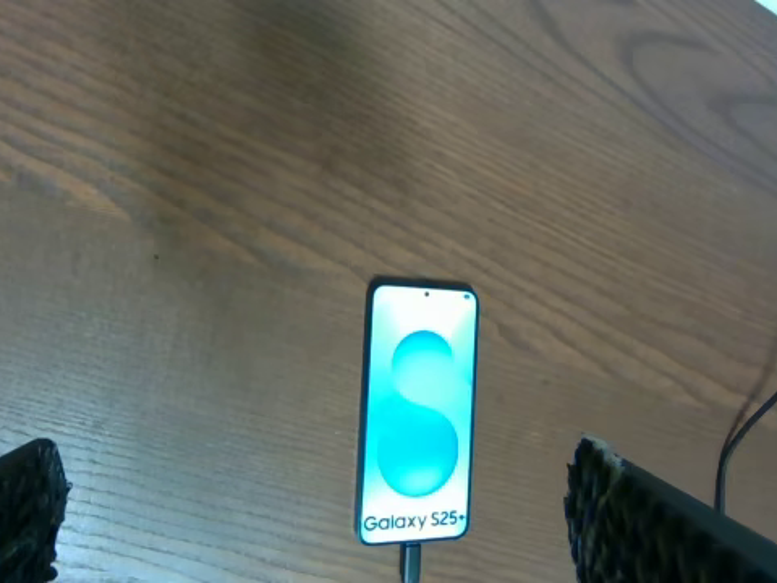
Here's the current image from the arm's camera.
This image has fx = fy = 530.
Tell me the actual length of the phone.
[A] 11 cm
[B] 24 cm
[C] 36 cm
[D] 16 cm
D
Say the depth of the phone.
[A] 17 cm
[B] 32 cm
B
